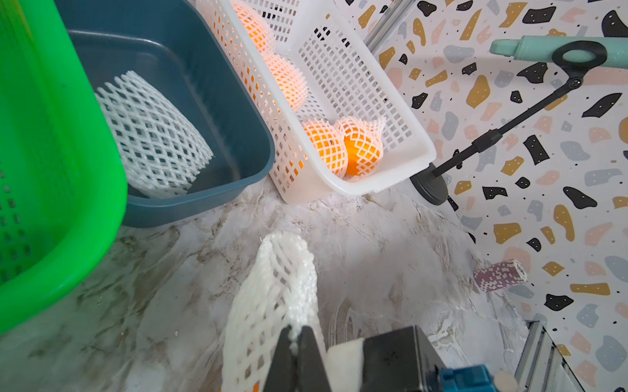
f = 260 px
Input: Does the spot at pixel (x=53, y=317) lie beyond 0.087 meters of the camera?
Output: Yep
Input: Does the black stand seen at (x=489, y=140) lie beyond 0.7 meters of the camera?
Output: Nope
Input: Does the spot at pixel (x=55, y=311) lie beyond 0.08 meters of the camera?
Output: Yep
